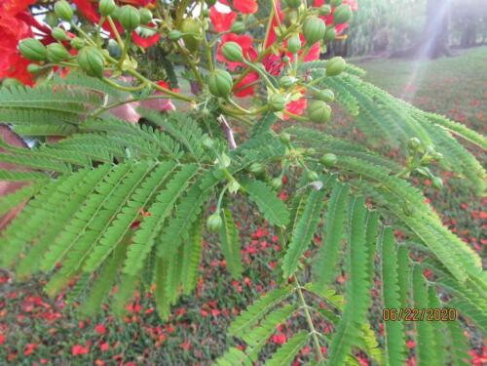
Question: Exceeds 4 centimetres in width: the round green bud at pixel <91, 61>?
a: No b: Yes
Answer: a

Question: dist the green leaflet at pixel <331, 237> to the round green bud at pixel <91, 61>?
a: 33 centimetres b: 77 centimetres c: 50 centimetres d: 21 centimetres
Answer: d

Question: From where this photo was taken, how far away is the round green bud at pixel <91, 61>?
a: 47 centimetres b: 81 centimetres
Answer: a

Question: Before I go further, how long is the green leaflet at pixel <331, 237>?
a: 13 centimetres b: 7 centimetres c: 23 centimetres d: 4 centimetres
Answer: b

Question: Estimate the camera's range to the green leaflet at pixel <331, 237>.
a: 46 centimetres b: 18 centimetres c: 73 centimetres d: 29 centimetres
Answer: a

